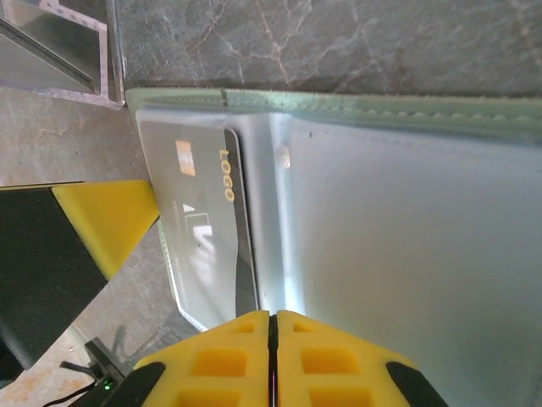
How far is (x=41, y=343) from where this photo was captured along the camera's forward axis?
0.104 meters

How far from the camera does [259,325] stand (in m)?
0.079

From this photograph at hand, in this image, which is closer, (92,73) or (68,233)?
(68,233)

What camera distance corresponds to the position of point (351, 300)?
0.087m

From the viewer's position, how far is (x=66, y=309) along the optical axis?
0.351ft

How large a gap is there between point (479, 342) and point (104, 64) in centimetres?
15.1

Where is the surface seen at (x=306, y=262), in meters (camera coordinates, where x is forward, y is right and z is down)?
(0.093, 0.009, 0.017)

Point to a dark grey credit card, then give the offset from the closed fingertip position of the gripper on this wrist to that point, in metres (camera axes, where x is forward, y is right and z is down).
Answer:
(203, 229), offset (0.021, -0.025, -0.025)

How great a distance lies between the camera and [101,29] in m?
0.123

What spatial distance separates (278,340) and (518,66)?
6.8cm

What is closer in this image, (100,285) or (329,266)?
(329,266)

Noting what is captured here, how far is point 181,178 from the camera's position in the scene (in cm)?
11.5

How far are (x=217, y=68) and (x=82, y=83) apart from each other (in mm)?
67

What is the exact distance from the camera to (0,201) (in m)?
0.096

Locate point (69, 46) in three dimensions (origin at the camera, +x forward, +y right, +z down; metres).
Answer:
(0.120, -0.075, -0.056)

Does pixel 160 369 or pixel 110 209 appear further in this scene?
pixel 110 209

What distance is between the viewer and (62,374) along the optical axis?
63.6 centimetres

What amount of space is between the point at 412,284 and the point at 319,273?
0.026m
